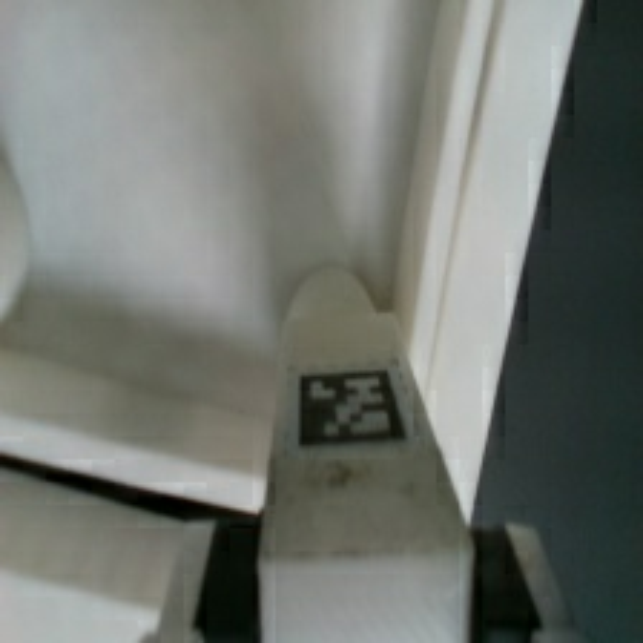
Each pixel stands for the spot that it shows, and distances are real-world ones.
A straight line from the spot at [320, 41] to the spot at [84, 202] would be 7.8 cm long.
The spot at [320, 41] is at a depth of 14.0 cm.
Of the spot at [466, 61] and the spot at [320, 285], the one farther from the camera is the spot at [320, 285].
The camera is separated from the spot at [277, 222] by 14.7 cm.
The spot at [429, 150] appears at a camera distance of 13.8 cm.
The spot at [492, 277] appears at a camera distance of 12.7 cm.
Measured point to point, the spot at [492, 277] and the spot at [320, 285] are 5.2 cm apart.
